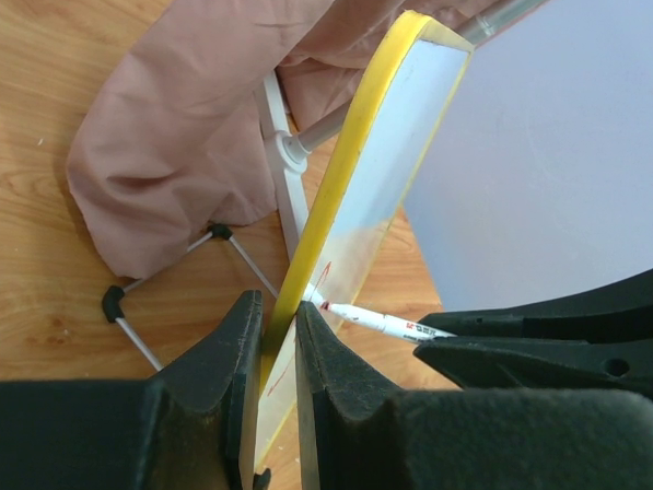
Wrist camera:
Operator: Where along the depth axis is pixel <137, 278>, counting from the camera in cm?
Robot: Looks like 32.4 centimeters.
Operator: Camera distance of pixel <459, 345> in cm?
Robot: The depth is 22.4 centimeters.
Operator: For pixel <286, 254> and pixel <34, 74>, which is farther from the camera?
Robot: I think pixel <286, 254>.
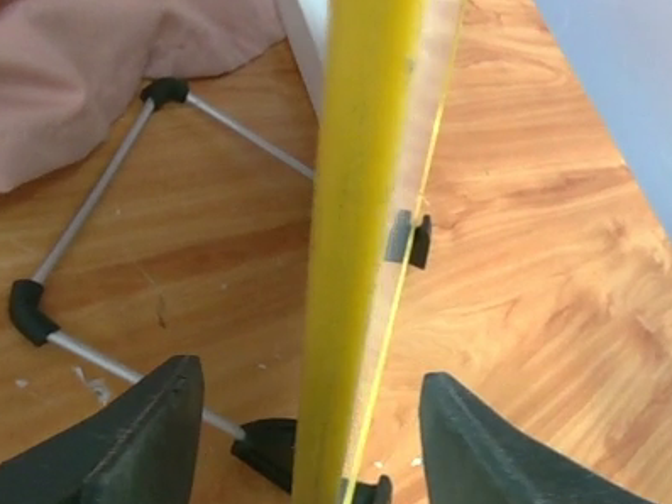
Operator: Where along the depth axis is pixel <564, 489>, counting from the camera in cm?
Robot: Looks like 8.5 centimeters.
Operator: Camera distance of pixel <649, 22> in cm?
Robot: The depth is 77.6 centimeters.
Operator: For pixel <33, 293> and pixel <454, 122>, which is farther from the camera?
Robot: I think pixel <454, 122>.
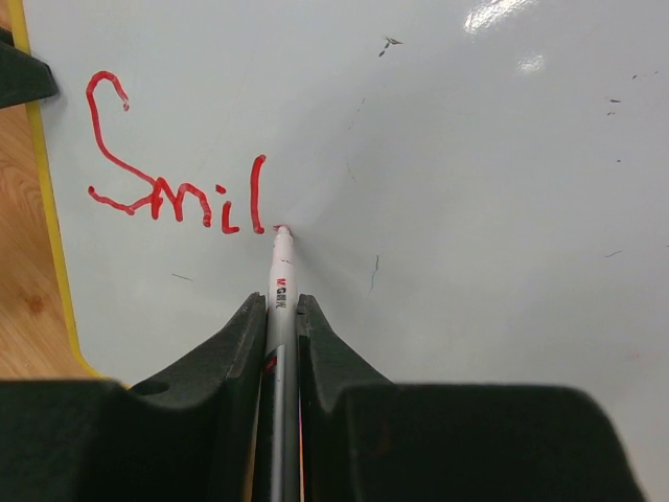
Operator: Where along the depth axis is pixel <454, 65>, counting from the camera in cm?
Robot: Looks like 14.3 centimeters.
Operator: Camera distance of pixel <417, 59> in cm?
Robot: The depth is 14.4 centimeters.
Operator: For pixel <335, 22> and pixel <257, 173>, which is farther from the camera?
Robot: I think pixel <257, 173>.
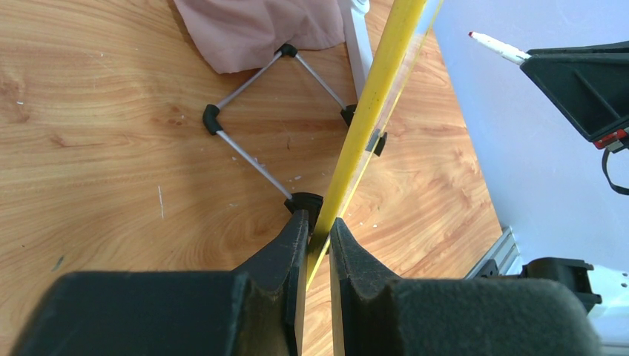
Operator: Where along the depth axis is pixel <483, 187>, counting from the camera in cm?
Robot: Looks like 72.1 centimeters.
Operator: Camera distance of pixel <81, 153> in cm?
Robot: The depth is 19.2 centimeters.
Operator: For pixel <226, 259> and pixel <283, 191>, which is farther from the camera?
Robot: I think pixel <283, 191>.
